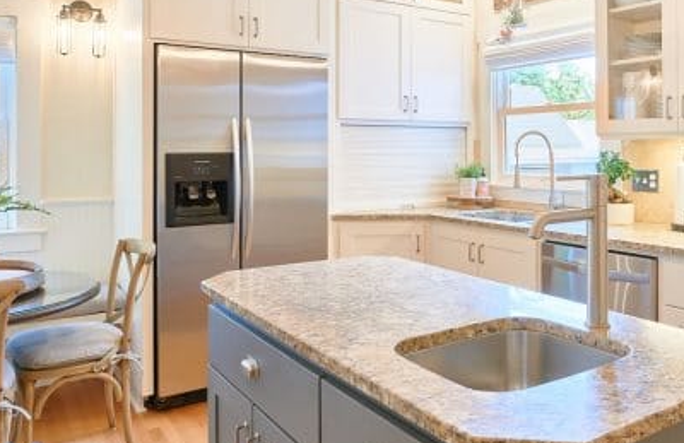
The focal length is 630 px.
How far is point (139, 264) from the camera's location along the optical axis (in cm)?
294

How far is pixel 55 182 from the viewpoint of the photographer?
3974mm

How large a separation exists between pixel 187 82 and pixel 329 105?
83 centimetres

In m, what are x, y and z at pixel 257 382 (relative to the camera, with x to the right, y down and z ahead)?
(-0.19, 0.38, 1.64)

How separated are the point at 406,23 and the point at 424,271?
246 cm

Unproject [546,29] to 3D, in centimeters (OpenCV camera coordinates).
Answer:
(127, -119, 364)

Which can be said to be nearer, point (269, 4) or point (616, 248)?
point (616, 248)

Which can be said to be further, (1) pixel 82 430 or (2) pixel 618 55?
(1) pixel 82 430

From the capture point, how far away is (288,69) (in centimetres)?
360

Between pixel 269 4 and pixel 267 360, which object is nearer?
pixel 267 360

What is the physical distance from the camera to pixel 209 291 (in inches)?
75.3

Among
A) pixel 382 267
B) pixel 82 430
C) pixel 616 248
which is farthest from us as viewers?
pixel 82 430

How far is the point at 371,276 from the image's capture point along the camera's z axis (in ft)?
6.44

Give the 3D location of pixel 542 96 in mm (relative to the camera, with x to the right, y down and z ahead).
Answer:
(1314, -813, 3892)

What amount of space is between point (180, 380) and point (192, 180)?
103cm

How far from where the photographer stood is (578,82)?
3.65 metres

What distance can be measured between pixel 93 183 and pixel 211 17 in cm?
132

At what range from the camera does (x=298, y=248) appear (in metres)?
3.72

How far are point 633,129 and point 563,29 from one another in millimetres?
1025

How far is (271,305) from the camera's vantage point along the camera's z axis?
1.65m

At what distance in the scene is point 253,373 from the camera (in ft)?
5.39

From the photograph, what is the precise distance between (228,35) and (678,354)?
288cm

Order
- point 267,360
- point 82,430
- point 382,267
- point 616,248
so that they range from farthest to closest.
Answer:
1. point 82,430
2. point 616,248
3. point 382,267
4. point 267,360
